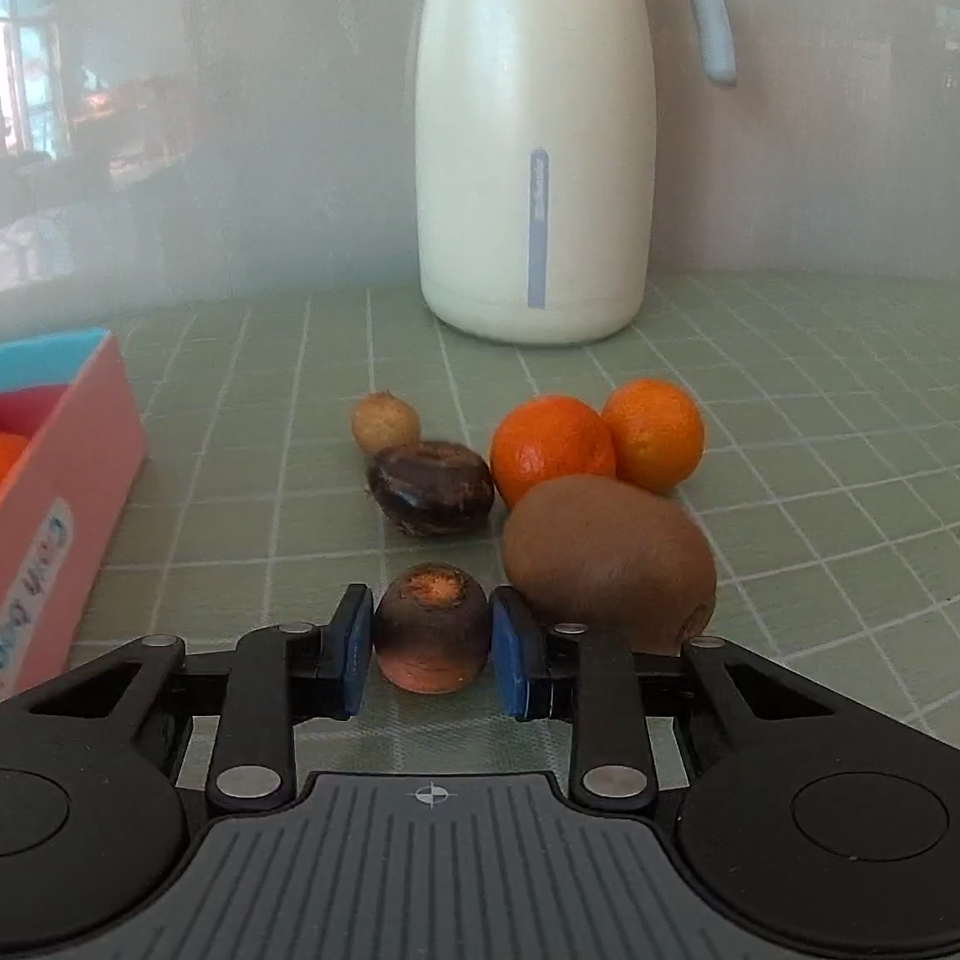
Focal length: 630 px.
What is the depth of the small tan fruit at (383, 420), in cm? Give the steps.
Real size ≈ 2.5 cm
Edges: (350, 430), (415, 411)
Size in the image = sqrt((415 - 350)^2 + (430 - 411)^2) = 68 px
Depth = focal length * real size / size in the image = 630 * 2.5 / 68 = 23.2 cm
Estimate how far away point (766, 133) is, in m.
0.367
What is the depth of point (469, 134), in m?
0.261
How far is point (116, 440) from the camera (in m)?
0.215
